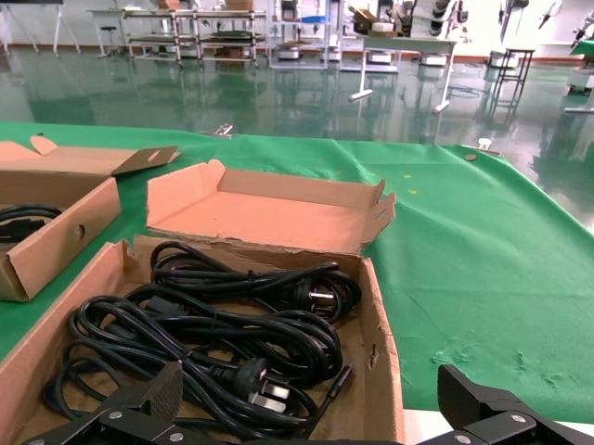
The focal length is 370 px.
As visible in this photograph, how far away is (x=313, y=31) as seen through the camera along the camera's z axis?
446.1 cm

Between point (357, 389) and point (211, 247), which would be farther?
point (211, 247)

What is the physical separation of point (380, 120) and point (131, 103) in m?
2.221

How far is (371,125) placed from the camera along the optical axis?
277.2cm

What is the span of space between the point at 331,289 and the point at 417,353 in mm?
86

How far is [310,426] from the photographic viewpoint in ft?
0.743

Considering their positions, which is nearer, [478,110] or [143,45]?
[478,110]

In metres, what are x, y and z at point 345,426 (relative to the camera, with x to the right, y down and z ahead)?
(0.032, 0.137, 0.243)

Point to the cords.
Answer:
(213, 334)

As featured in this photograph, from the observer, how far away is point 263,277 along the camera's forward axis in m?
0.322

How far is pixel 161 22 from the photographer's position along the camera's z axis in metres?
4.688

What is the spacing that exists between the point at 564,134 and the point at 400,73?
196.6cm

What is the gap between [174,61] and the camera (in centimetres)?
473.4

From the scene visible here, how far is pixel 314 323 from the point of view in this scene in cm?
28.7

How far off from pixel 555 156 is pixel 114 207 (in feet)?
8.701

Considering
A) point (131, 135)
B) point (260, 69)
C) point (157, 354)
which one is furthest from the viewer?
point (260, 69)

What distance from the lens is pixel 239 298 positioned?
13.19 inches

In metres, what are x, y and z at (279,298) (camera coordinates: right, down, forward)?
(-0.017, 0.066, 0.323)
